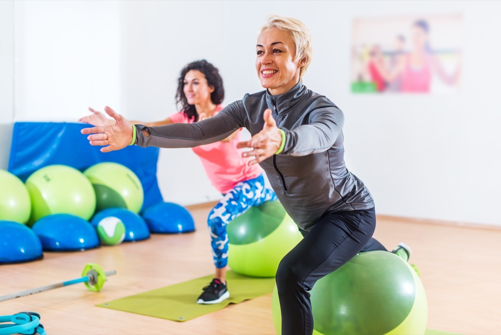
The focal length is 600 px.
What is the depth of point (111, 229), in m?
5.02
